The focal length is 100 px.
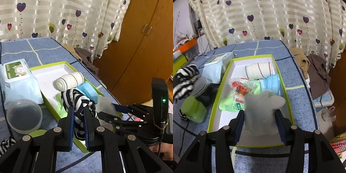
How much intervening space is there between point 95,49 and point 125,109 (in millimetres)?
889

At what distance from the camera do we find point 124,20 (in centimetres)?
80.0

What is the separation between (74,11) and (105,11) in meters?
0.283

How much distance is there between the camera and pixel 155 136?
4.72 inches

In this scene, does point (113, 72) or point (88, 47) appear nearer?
point (88, 47)

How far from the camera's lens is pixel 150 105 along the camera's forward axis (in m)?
0.822

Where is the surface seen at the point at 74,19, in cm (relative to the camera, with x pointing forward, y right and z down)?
(69.8, -9.2, -55.1)

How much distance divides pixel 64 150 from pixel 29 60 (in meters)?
0.383

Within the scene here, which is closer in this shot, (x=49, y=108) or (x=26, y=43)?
(x=49, y=108)

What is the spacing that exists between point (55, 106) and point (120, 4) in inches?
39.12

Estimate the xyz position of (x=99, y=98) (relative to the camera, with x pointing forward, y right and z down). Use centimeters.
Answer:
(26.4, 3.4, 3.0)

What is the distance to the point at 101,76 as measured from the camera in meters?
1.207

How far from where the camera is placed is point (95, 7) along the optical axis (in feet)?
2.173

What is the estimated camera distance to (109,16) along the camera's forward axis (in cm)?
74.4

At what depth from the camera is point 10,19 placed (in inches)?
14.50

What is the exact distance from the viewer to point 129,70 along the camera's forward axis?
3.117 feet

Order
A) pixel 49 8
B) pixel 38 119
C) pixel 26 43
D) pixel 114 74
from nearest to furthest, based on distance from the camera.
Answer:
pixel 38 119
pixel 26 43
pixel 49 8
pixel 114 74

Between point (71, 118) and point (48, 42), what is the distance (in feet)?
1.825

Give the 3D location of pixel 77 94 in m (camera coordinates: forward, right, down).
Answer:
(0.133, -0.011, 0.011)

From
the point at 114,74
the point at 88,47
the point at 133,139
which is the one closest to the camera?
the point at 133,139

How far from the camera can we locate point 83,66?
43.4 cm

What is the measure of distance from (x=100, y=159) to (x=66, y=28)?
830 mm

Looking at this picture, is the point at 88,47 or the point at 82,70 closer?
the point at 82,70
